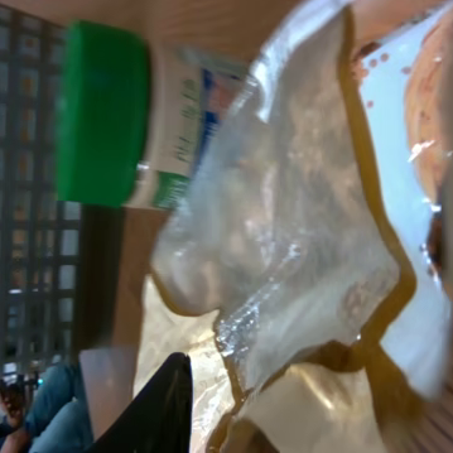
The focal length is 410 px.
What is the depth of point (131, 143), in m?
0.160
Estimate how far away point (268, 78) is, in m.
0.142
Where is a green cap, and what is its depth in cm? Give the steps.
Position in the image: (104, 111)
Endpoints: (92, 204), (113, 28)
Apparent span = sqrt((113 - 92)^2 + (204 - 28)^2) = 177 px
True span ≈ 7.0 cm
Depth = focal length * true span / apparent span = 410 * 7.0 / 177 = 16.2 cm
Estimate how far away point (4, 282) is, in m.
0.370
